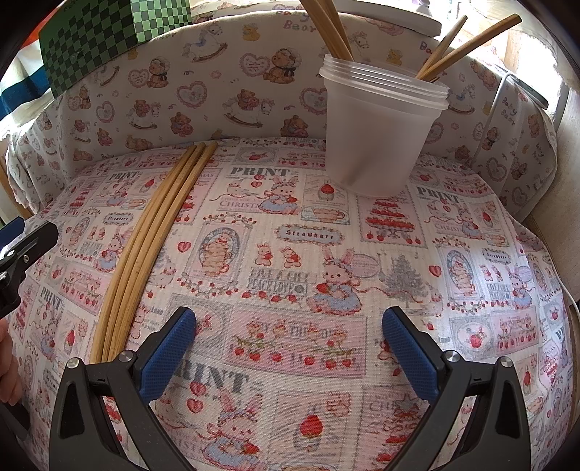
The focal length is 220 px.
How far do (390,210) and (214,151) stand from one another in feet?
0.609

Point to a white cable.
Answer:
(489, 120)

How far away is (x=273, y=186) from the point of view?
0.180 meters

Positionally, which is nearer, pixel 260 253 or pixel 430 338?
pixel 430 338

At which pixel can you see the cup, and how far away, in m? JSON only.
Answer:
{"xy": [381, 134], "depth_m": 0.124}

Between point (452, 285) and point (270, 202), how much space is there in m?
0.149

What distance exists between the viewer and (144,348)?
0.069 m

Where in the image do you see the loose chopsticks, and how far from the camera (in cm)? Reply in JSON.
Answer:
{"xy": [145, 246], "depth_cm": 13.7}

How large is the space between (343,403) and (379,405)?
20mm

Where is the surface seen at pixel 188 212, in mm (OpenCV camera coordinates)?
(-81, -25, 164)

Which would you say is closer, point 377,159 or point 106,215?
point 377,159

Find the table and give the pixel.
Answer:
[489, 290]

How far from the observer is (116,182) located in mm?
199

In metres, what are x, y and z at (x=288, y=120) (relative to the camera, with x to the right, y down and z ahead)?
(-0.002, -0.130, 0.209)

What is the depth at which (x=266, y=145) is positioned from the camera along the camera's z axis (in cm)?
21.7

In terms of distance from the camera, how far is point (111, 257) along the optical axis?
13.8 centimetres

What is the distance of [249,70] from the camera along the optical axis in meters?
0.161

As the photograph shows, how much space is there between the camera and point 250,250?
142mm

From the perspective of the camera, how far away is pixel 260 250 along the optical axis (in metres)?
0.142

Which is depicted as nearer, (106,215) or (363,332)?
(363,332)

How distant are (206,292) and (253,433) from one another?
85 millimetres
